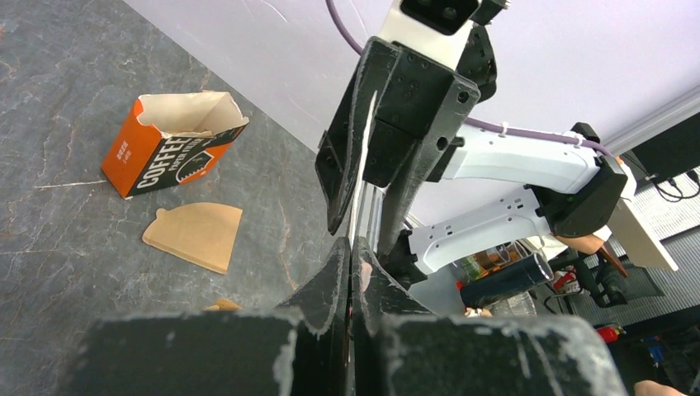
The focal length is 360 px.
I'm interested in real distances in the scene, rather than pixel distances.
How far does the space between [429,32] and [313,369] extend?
0.237 meters

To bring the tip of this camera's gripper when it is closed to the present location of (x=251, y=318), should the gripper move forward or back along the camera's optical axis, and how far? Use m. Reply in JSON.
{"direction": "back", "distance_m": 0.116}

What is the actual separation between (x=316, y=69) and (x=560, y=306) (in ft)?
12.249

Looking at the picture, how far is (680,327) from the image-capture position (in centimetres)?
301.6

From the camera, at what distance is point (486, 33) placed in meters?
0.294

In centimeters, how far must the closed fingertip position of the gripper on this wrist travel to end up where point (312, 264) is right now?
47.6

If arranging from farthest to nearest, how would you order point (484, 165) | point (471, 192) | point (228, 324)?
point (471, 192)
point (484, 165)
point (228, 324)

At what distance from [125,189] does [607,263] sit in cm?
387.8

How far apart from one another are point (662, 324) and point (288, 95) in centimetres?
390.2

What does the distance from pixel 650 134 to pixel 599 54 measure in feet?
0.670

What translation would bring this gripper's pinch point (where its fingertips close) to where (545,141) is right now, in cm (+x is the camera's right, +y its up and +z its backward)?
(22.0, 8.5, -26.0)

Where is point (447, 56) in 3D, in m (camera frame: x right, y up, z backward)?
(0.062, 0.096, -0.238)

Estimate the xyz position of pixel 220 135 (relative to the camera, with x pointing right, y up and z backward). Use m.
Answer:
(-0.172, 0.081, -0.455)

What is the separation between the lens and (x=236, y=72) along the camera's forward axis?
73.0cm

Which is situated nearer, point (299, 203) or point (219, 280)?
point (219, 280)

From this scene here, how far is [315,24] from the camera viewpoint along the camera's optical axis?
2.173 feet

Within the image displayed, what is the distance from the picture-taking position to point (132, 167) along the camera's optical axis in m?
0.413

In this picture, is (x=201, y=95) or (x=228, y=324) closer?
(x=228, y=324)

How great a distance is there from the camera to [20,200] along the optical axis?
0.372m

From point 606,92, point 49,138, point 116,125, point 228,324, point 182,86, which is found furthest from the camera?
point 606,92

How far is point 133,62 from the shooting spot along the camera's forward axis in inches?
22.61

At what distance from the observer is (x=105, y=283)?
385mm

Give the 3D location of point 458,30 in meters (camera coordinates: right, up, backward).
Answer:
(0.068, 0.111, -0.234)

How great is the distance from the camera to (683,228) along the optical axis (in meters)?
3.158

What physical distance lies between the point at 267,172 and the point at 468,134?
39.4 cm

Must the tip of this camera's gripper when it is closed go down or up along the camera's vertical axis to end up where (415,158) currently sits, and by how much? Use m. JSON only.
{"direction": "up", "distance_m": 0.045}

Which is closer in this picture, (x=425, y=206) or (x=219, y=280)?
(x=219, y=280)
